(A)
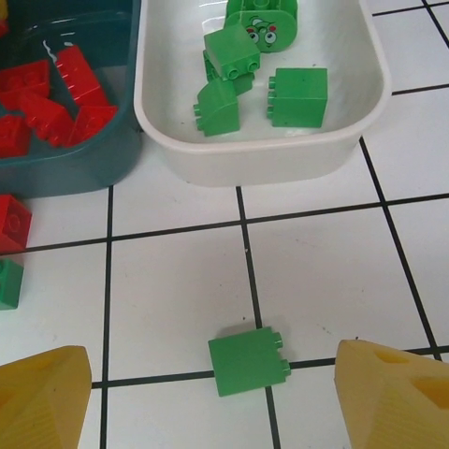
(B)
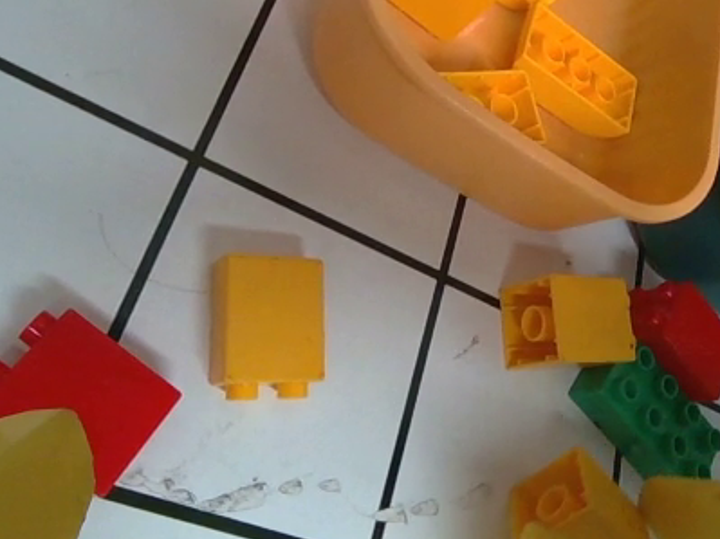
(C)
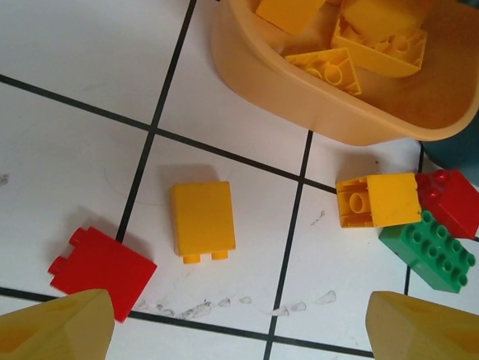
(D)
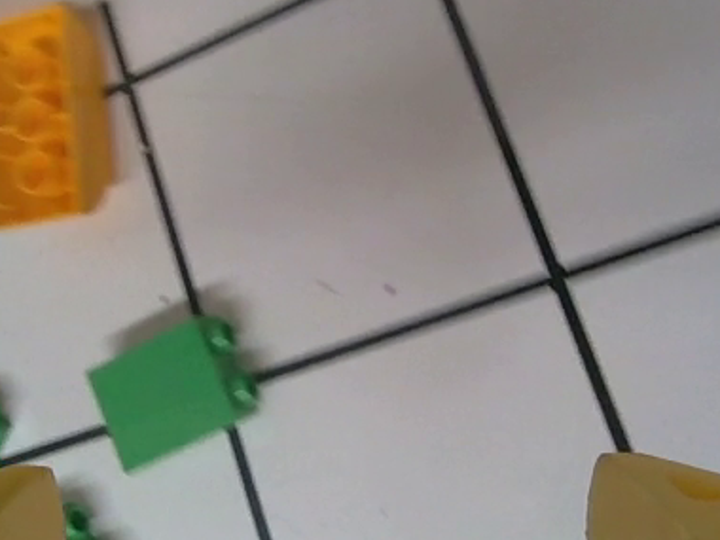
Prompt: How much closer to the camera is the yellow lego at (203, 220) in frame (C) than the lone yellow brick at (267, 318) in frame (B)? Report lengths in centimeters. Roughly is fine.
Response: 4 centimetres

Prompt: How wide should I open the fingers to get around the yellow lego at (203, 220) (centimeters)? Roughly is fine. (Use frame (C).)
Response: 3 centimetres

